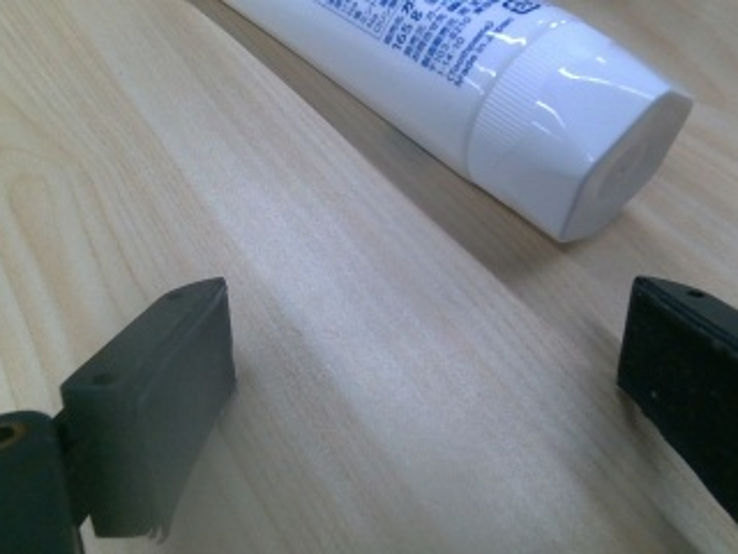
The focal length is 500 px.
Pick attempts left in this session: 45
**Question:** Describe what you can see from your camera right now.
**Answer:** A white tube with blue printing lies on a pale wood-grain surface near the top of my view, with its cap pointing to the right. My two dark gripper fingers are open at the left and right edges, with nothing between them.

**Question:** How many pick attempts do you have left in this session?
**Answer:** I have 45 pick attempts left in this session.

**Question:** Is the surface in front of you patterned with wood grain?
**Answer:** Yes, the surface shows a light wood grain.

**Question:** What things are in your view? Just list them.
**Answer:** A white capped tube, a wood-grain surface, two gripper fingers.

**Question:** Any idea how far the stiff ribbed cap at x=575, y=128 is from the spot at pixel x=259, y=305?
**Answer:** Roughly 8 cm.

